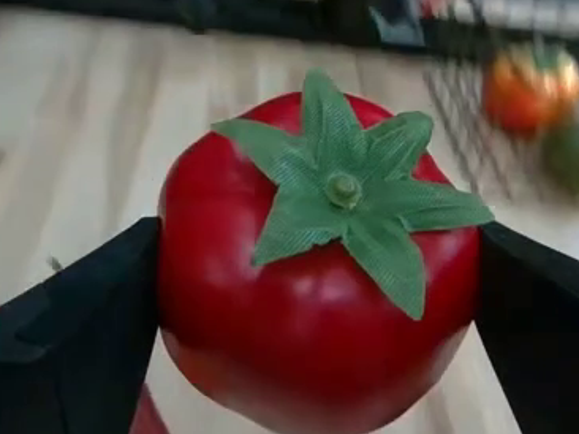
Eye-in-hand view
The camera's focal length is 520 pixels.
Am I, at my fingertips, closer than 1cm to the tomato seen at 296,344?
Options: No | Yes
No
